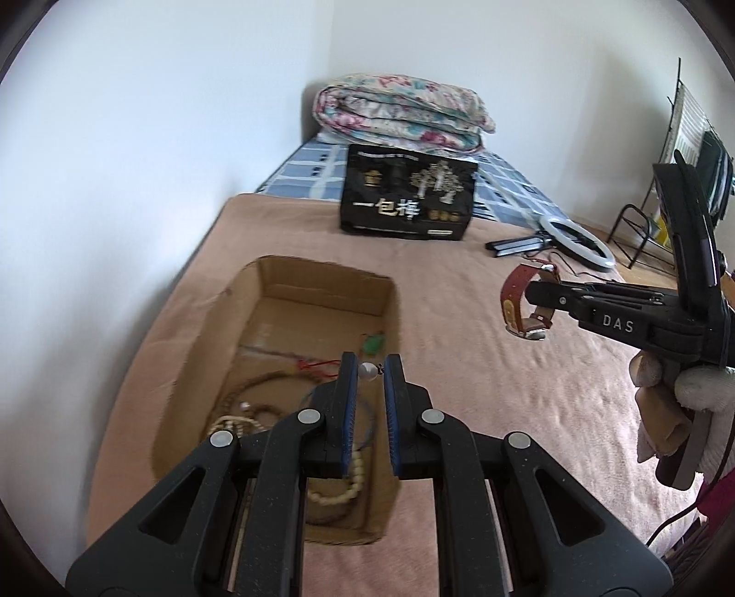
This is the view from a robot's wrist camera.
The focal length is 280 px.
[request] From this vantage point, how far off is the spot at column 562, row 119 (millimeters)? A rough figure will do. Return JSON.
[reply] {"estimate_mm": 1231}
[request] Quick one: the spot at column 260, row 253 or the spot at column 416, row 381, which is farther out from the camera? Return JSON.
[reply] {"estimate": "spot at column 260, row 253"}
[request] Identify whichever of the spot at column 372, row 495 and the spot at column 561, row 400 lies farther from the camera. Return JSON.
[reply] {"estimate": "spot at column 561, row 400"}
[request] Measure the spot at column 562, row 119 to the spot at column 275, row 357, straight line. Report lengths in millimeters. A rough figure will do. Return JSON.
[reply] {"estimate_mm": 1989}
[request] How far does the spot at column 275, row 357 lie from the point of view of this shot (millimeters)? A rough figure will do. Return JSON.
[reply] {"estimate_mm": 277}
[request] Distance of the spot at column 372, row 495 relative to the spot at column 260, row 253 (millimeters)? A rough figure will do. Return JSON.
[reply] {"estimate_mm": 362}
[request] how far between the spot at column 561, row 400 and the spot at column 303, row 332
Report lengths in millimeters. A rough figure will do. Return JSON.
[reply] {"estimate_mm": 324}
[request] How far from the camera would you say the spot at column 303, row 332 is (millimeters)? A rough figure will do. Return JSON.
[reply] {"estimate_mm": 306}
